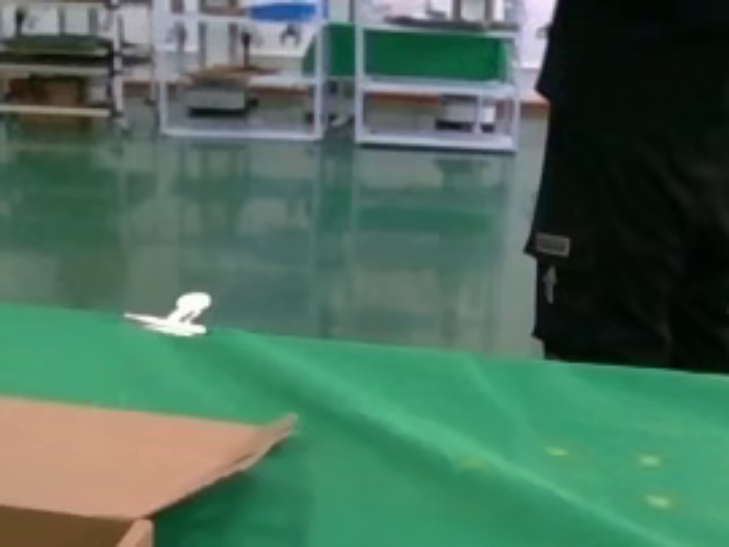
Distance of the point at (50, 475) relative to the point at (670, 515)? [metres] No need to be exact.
Close to 0.4 m.

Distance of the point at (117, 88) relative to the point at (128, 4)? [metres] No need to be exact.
Close to 0.4 m.

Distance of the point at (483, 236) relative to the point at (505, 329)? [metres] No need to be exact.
Close to 1.0 m.

